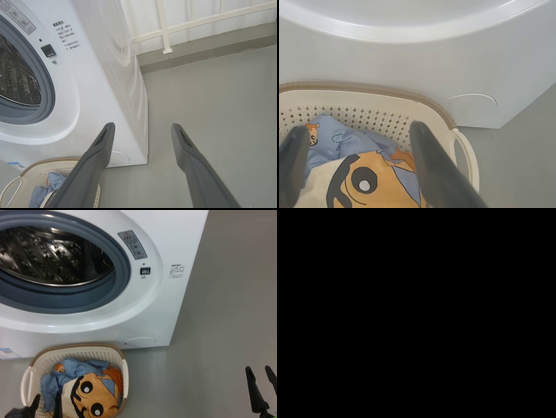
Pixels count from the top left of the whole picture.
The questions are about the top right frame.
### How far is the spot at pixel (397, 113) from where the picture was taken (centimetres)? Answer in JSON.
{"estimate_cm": 40.5}

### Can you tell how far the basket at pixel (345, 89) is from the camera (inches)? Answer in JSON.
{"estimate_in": 14.1}

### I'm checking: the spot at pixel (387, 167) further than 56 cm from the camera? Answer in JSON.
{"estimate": false}

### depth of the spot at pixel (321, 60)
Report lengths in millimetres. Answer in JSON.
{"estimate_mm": 319}

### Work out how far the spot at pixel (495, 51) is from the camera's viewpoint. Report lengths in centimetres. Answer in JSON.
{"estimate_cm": 35.0}

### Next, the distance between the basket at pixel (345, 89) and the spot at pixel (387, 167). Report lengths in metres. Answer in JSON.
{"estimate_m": 0.125}

